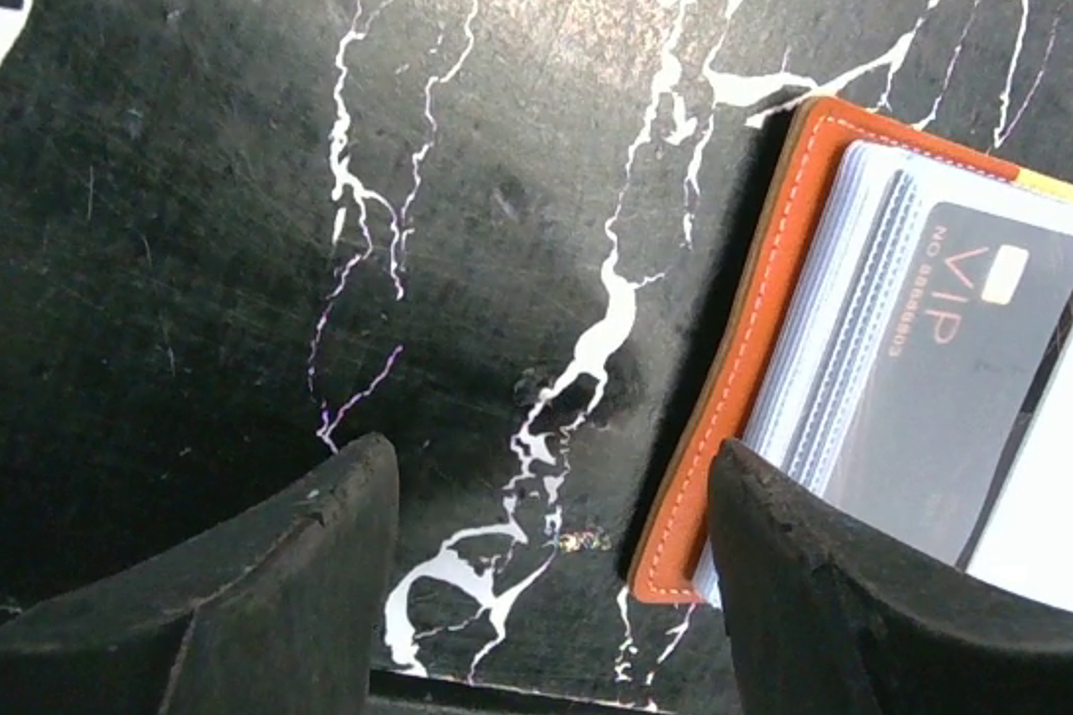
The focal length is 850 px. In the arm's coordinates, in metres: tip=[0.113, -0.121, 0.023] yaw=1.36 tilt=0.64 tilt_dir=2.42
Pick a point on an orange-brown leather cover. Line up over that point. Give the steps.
Orange-brown leather cover: at (834, 124)
Spot straight below the gripper: (528, 432)
Error right in the image ≈ 0.054 m
Error up in the image ≈ 0.054 m
Image right, in the arm's axes = (cos(yaw), sin(yaw)) = (cos(1.36), sin(1.36)) = (0.209, 0.978)
Image up, in the arm's axes = (-sin(yaw), cos(yaw)) = (-0.978, 0.209)
Move = error right · image right + error up · image up = 0.054 · (0.209, 0.978) + 0.054 · (-0.978, 0.209) = (-0.042, 0.064) m
Target = tip + move = (0.113, -0.121) + (-0.042, 0.064) = (0.071, -0.057) m
Distance to move = √((-0.042)² + 0.064²) = 0.077 m
Lined up already (within 0.02 m)? 0.077 ≥ 0.02, so no
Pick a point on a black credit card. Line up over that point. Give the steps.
Black credit card: at (995, 281)
Spot straight below the gripper: (528, 432)
Error right in the image ≈ 0.087 m
Error up in the image ≈ 0.026 m
Image right, in the arm's axes = (cos(yaw), sin(yaw)) = (cos(1.36), sin(1.36)) = (0.209, 0.978)
Image up, in the arm's axes = (-sin(yaw), cos(yaw)) = (-0.978, 0.209)
Move = error right · image right + error up · image up = 0.087 · (0.209, 0.978) + 0.026 · (-0.978, 0.209) = (-0.007, 0.091) m
Target = tip + move = (0.113, -0.121) + (-0.007, 0.091) = (0.106, -0.030) m
Distance to move = √((-0.007)² + 0.091²) = 0.091 m
Lined up already (within 0.02 m)? 0.091 ≥ 0.02, so no
